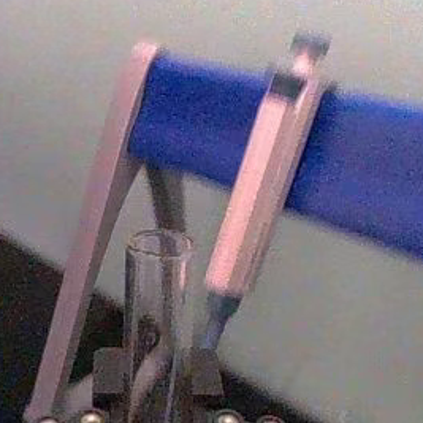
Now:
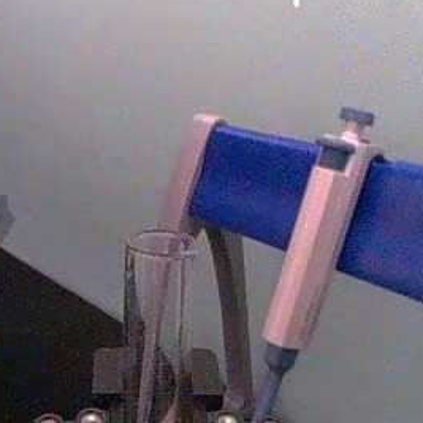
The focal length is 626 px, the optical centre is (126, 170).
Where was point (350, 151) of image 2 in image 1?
[303, 82]
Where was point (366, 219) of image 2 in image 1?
[317, 154]
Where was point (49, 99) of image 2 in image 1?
out of view
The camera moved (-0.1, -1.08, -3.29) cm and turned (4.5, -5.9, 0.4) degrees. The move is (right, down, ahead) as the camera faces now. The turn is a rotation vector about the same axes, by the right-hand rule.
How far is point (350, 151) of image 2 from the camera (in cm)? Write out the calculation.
Same point in image 1: (303, 82)
Lens distortion: small
Without the rotation = (303, 82) rotated by (-4.5, 5.9, -0.4) degrees = (373, 128)
Disparity in x = 373 − 350 = 23 px
Pixels from centre = 373 − 126 = 247 px
Depth = (focal length × move right − pixels from centre × move ahead) / disparity = (626 × (-0.1) − 247 × (-3.29)) / 23 = (-62.6 − (-812.63)) / 23 = 750.03 / 23 = 32.6 cm
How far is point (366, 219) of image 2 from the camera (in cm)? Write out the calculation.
Same point in image 1: (317, 154)
Lens distortion: small
Without the rotation = (317, 154) rotated by (-4.5, 5.9, -0.4) degrees = (390, 202)
Disparity in x = 390 − 366 = 24 px
Pixels from centre = 390 − 126 = 264 px
Depth = (focal length × move right − pixels from centre × move ahead) / disparity = (626 × (-0.1) − 264 × (-3.29)) / 24 = (-62.6 − (-868.56)) / 24 = 805.96 / 24 = 33.6 cm
